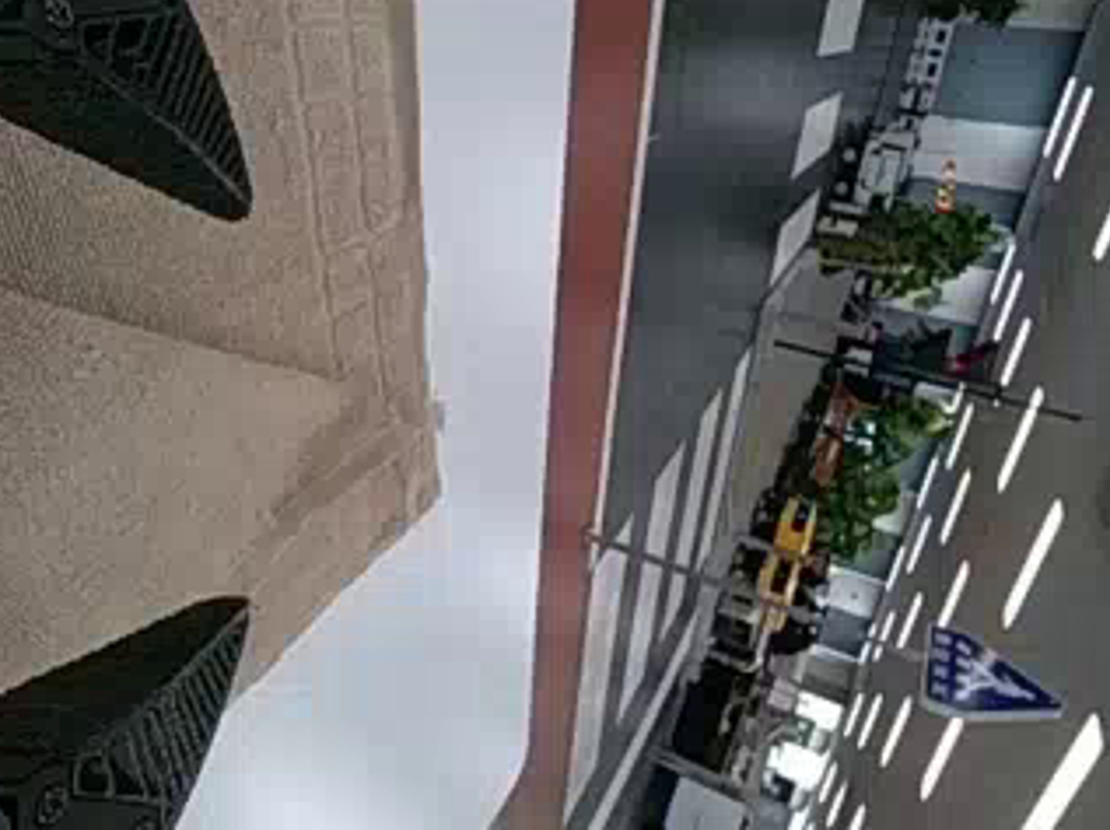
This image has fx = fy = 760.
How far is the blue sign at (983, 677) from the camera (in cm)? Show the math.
Real span ~ 42.5 cm
Edges: (926, 669), (1037, 685)
Apparent span = sqrt((1037 - 926)**2 + (685 - 669)**2) = 112 px
Depth = focal length * real span / apparent span = 760 * 42.5 / 112 = 288.4 cm
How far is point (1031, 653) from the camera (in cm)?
578.7
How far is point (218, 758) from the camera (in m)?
0.37
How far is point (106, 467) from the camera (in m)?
0.25
